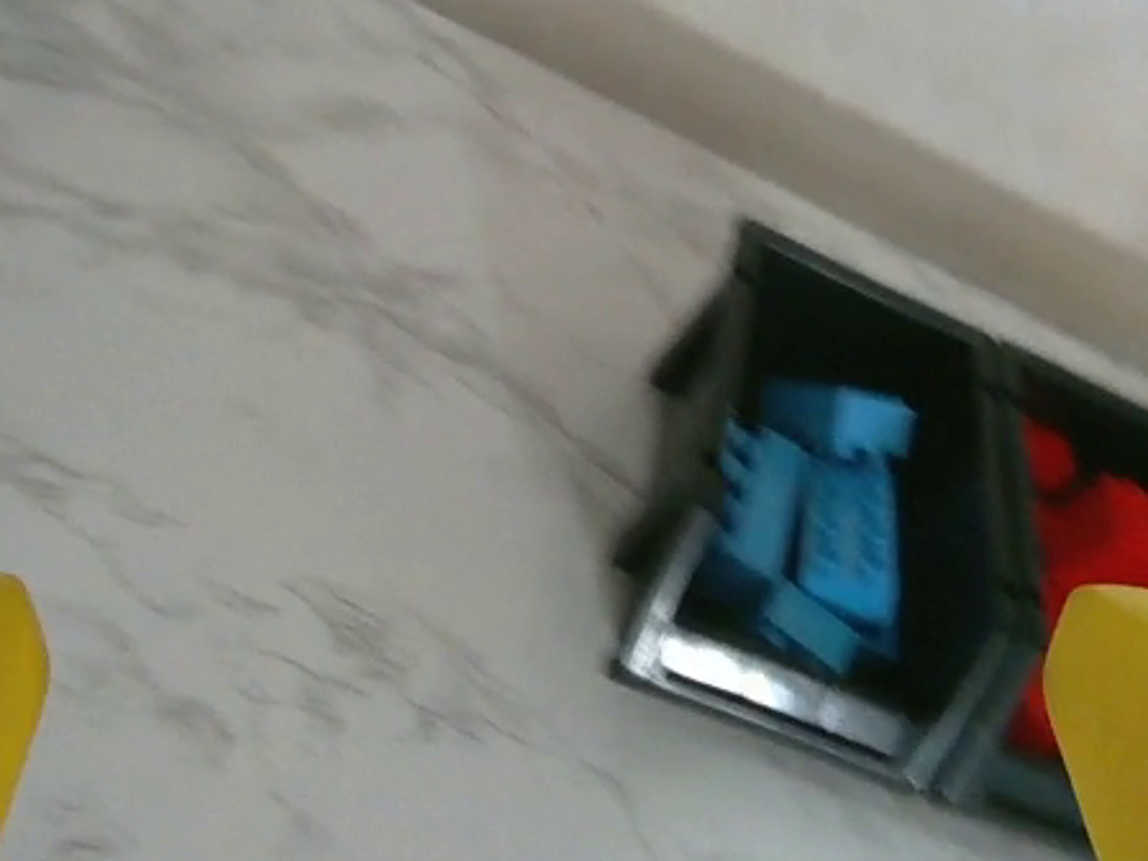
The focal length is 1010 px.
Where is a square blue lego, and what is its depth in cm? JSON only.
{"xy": [841, 421], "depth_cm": 38.6}
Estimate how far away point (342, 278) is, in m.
0.417
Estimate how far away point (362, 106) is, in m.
0.485
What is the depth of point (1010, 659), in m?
0.325
